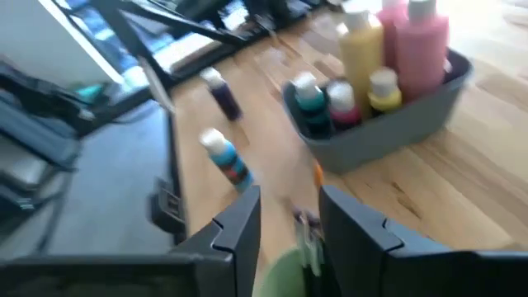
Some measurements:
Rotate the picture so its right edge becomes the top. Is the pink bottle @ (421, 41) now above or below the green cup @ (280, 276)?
Above
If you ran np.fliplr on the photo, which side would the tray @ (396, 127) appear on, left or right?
Left
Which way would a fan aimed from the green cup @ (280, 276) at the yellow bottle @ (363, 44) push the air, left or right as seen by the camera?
Right
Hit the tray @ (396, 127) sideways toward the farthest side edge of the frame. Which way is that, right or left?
Left
